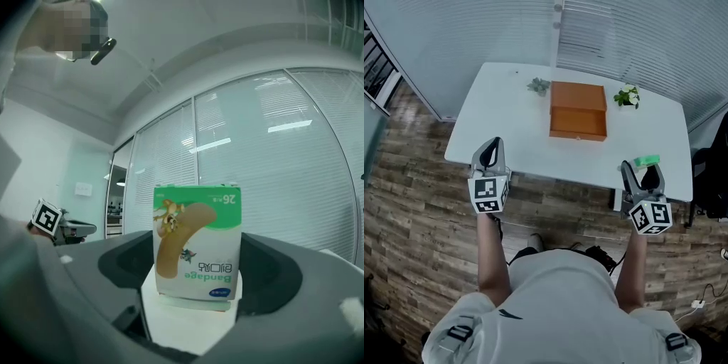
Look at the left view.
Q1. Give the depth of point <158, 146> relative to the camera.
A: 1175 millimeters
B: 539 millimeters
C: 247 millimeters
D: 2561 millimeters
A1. A

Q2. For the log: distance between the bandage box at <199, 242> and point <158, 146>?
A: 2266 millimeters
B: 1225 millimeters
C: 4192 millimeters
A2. B

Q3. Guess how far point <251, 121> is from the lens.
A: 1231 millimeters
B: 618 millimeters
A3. B

